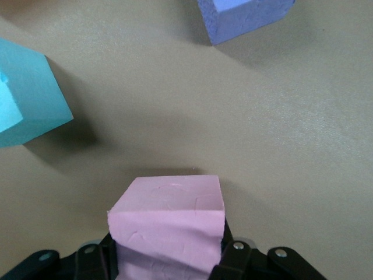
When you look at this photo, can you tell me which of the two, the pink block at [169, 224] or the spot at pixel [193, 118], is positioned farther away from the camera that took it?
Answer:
The spot at pixel [193, 118].
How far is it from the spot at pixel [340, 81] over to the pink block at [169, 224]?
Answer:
17.4 centimetres.
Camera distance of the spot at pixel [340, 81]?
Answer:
18.1 centimetres.
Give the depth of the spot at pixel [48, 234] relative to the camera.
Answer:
21.2 centimetres.
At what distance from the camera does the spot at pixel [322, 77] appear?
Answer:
18.2 centimetres.
